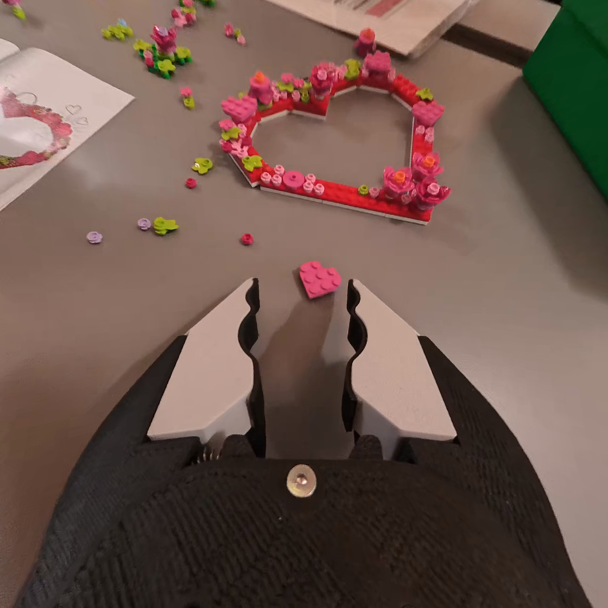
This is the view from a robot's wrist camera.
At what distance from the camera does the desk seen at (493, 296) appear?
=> 0.176 m.
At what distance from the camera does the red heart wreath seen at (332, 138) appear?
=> 0.222 m.
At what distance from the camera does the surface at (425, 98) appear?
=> 0.230 m.
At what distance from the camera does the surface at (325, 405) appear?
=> 0.143 m.
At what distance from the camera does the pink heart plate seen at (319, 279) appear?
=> 0.163 m.
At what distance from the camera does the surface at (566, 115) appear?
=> 0.237 m.
